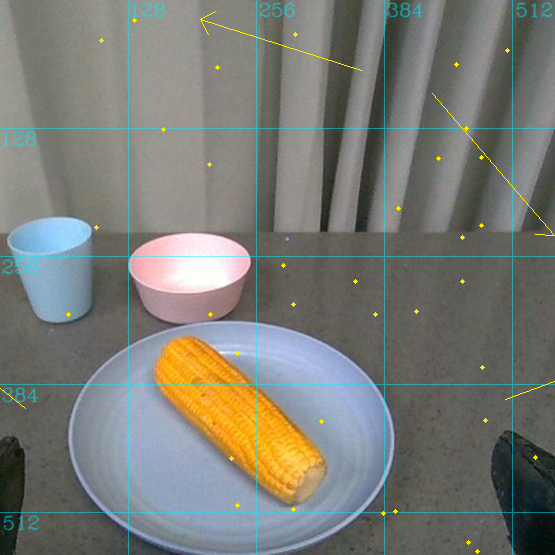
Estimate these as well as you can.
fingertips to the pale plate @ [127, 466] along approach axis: 8.3 inches
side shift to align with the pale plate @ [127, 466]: Left: 2.6 inches
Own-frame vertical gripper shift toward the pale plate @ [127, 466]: Down
